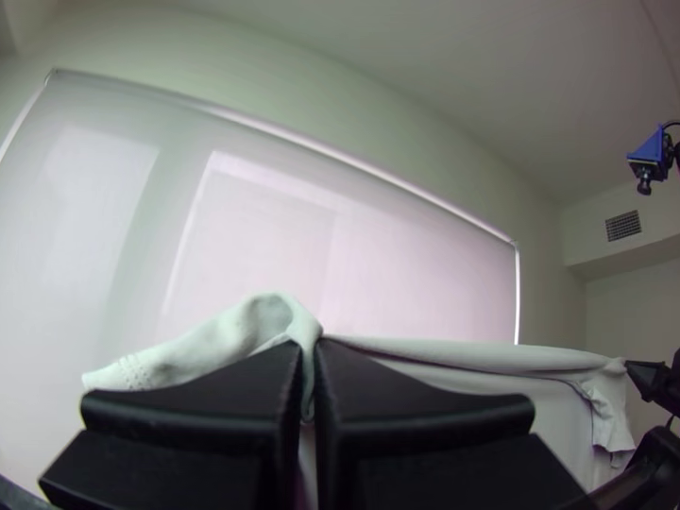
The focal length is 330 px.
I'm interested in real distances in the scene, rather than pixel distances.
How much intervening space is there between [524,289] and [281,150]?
0.963 meters

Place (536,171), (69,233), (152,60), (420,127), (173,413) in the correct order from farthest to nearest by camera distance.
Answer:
(536,171)
(420,127)
(152,60)
(69,233)
(173,413)

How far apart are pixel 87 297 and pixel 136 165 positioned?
1.076 ft

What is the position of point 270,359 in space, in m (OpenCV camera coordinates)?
(-0.017, 0.026, 0.077)

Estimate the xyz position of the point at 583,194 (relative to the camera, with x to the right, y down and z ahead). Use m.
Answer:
(1.083, -0.268, 1.129)

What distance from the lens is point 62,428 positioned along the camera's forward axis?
0.456 meters

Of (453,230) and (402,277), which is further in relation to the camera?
(453,230)

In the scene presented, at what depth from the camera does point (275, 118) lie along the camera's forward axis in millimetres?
784

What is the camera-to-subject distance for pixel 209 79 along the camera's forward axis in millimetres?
732

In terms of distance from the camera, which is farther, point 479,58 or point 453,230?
point 453,230

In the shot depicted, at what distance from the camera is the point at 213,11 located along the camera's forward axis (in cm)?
72.9

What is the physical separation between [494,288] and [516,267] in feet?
0.531

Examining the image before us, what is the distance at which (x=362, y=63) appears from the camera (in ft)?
2.862

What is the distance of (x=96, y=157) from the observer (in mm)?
598

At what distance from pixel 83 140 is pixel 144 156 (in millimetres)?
186

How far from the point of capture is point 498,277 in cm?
103.3

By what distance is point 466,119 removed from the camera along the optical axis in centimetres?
98.3

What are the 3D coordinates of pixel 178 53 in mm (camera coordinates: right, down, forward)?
(-440, -576, 707)

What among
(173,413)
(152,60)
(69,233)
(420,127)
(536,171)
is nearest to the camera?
(173,413)

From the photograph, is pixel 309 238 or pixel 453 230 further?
pixel 453 230

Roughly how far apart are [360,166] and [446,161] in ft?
1.051

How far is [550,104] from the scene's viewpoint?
2.627 ft

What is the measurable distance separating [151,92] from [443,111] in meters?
0.892
